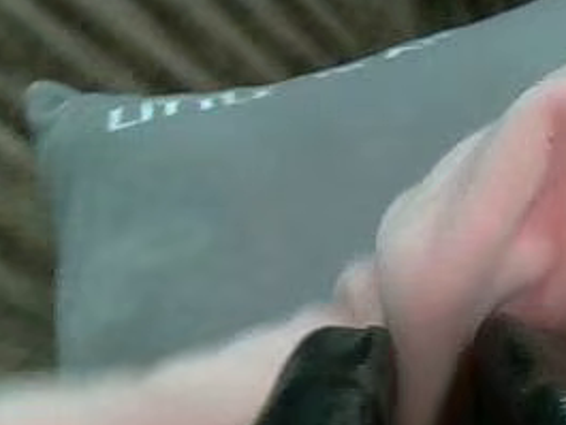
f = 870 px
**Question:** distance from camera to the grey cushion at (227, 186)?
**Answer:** 0.32 metres

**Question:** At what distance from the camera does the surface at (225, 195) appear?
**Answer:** 0.32 metres

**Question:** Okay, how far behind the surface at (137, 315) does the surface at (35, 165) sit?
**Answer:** 0.07 metres

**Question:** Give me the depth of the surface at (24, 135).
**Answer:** 0.38 metres

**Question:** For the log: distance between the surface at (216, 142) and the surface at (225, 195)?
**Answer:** 0.03 metres

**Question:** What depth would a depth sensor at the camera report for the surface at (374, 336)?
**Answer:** 0.08 metres

